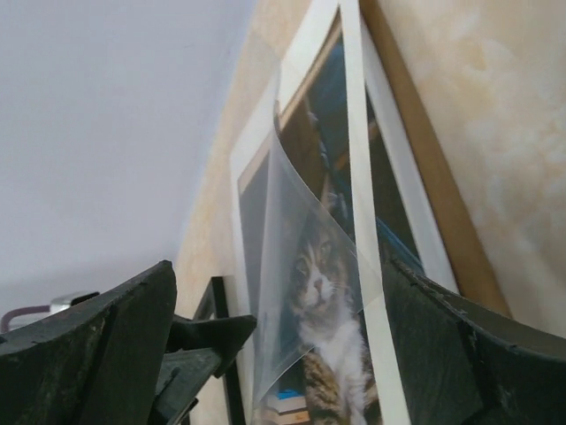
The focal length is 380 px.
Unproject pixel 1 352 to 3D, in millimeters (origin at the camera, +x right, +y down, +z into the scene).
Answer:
(-47, 23, 64)

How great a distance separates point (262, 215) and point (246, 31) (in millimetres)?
239

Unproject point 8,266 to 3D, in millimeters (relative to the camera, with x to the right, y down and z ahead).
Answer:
(-571, 113, 795)

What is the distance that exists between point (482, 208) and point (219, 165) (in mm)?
438

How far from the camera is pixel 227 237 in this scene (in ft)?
1.638

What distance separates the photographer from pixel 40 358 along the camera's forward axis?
6.6 centimetres

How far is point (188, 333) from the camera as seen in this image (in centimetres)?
39.4

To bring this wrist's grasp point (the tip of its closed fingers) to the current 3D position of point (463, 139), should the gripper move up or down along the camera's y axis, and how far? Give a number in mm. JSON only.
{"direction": "up", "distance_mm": 54}

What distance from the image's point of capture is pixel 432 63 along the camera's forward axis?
18.9 cm

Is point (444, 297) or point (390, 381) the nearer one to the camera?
point (444, 297)

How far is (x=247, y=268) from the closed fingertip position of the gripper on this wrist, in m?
0.282

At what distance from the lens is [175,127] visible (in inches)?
23.28

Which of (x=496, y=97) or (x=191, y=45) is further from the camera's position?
(x=191, y=45)

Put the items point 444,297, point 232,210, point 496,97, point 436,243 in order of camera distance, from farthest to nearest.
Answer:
point 232,210 > point 436,243 > point 496,97 > point 444,297

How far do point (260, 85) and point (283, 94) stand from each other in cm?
6.9

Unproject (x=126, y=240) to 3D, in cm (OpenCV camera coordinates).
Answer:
(-32.7, 5.9, 80.4)

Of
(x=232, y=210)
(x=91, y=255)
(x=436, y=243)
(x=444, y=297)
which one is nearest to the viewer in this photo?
(x=444, y=297)

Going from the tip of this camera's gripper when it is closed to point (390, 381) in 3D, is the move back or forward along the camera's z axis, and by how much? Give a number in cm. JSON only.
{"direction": "forward", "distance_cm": 5.5}

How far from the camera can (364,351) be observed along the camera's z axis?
22.6 centimetres

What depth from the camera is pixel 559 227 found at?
0.130 meters

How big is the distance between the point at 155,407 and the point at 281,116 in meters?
0.266

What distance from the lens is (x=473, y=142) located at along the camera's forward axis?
164 mm

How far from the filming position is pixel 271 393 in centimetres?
35.0

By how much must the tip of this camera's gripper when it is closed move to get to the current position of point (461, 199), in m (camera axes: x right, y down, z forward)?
(0.081, -0.027, 0.020)

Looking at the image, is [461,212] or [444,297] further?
[461,212]

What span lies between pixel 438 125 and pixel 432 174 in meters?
0.024

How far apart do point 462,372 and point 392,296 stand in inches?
2.16
